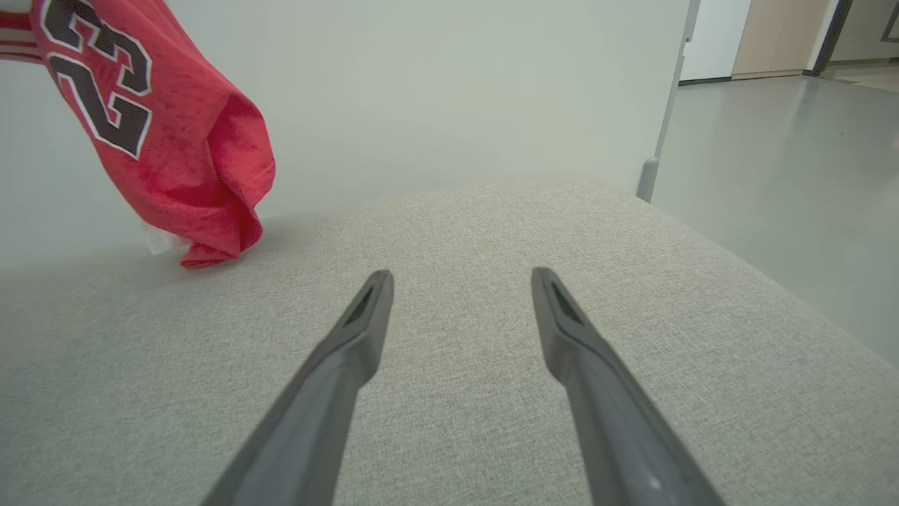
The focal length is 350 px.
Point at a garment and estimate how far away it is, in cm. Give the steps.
Location: (173, 125)
Edges: (100, 159), (211, 65)
Size in the image = √((211 − 100)² + (159 − 65)²) = 145 px
Real size ≈ 10.6 cm
Depth = focal length × real size ÷ size in the image = 350 × 10.6 ÷ 145 = 25.6 cm
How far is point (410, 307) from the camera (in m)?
0.268
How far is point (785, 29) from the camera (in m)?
3.205
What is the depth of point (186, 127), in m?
0.261
